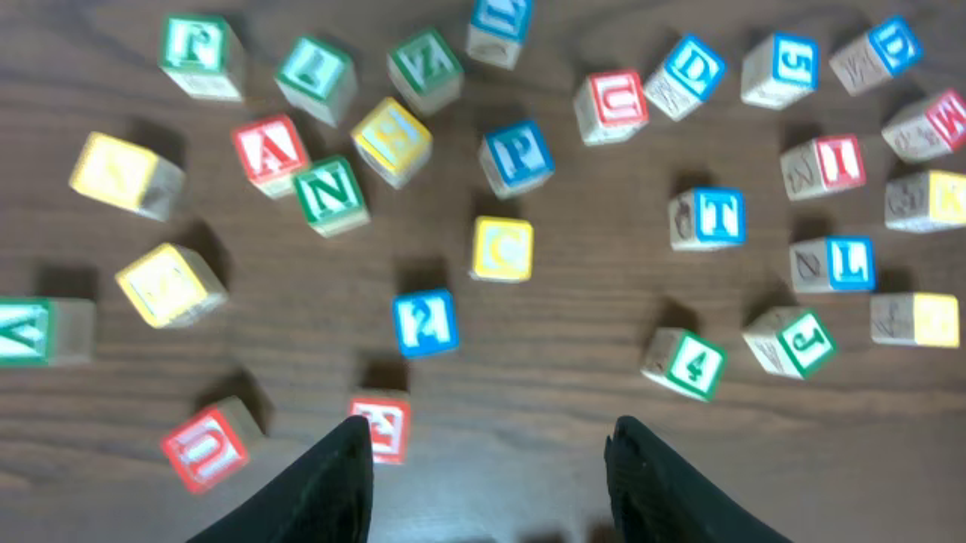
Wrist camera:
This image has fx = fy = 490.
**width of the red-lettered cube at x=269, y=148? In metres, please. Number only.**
0.031

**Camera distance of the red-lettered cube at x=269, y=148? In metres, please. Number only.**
0.248

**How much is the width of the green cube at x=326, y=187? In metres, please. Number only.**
0.030

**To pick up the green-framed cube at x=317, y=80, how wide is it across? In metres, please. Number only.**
0.039

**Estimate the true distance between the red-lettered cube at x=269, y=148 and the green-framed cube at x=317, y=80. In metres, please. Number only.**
0.044

